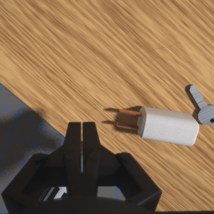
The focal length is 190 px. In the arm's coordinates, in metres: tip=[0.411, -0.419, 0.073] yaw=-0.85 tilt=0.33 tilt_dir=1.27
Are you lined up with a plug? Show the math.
Plug: at (164, 125)
Spot straight below the gripper: (93, 101)
Gap right in the image ≈ 0.058 m
Gap up in the image ≈ -0.007 m
Image right, in the arm's axes = (cos(yaw), sin(yaw)) = (cos(-0.85), sin(-0.85)) = (0.660, -0.751)
Image up, in the arm's axes = (-sin(yaw), cos(yaw)) = (0.751, 0.660)
Move = gap right * image right + gap up * image up = 0.058 * (0.660, -0.751) + (-0.007) * (0.751, 0.660) = (0.033, -0.048) m
Goal = tip + move = (0.411, -0.419) + (0.033, -0.048) = (0.444, -0.467) m
Length of the move = sqrt(0.033^2 + (-0.048)^2) = 0.058 m
Lined up (within 0.02 m)? 0.058 >= 0.02, so no
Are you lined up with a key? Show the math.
Key: at (205, 108)
Spot straight below the gripper: (93, 101)
Gap right in the image ≈ 0.094 m
Gap up in the image ≈ 0.001 m
Image right, in the arm's axes = (cos(yaw), sin(yaw)) = (cos(-0.85), sin(-0.85)) = (0.660, -0.751)
Image up, in the arm's axes = (-sin(yaw), cos(yaw)) = (0.751, 0.660)
Move = gap right * image right + gap up * image up = 0.094 * (0.660, -0.751) + 0.001 * (0.751, 0.660) = (0.063, -0.070) m
Goal = tip + move = (0.411, -0.419) + (0.063, -0.070) = (0.474, -0.489) m
Length of the move = sqrt(0.063^2 + (-0.070)^2) = 0.094 m
Lined up (within 0.02 m)? 0.094 >= 0.02, so no
